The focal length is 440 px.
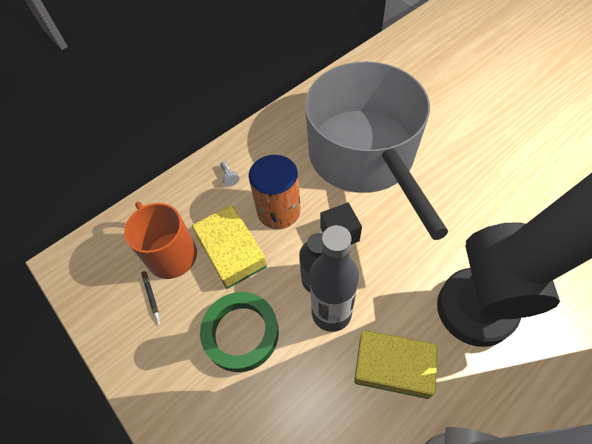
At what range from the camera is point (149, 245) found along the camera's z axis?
712 millimetres

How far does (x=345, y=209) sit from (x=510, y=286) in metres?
0.274

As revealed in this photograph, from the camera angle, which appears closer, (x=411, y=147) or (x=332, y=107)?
(x=411, y=147)

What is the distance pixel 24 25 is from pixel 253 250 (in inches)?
84.63

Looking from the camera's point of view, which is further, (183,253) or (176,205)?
(176,205)

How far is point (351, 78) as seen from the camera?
78.1cm

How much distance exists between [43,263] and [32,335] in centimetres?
76.1

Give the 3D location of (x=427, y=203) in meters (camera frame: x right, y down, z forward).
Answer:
(0.174, -0.024, 0.577)

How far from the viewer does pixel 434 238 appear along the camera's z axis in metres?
0.559

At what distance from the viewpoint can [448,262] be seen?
68.2cm

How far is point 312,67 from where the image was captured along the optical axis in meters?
1.859

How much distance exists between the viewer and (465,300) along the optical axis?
1.936ft

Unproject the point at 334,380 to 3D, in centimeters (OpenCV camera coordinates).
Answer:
(5.2, 21.8, 60.0)

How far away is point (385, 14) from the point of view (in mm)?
1710

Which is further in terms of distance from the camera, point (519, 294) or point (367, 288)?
point (367, 288)

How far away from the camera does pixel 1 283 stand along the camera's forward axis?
141.0 centimetres

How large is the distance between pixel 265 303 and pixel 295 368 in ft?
0.326
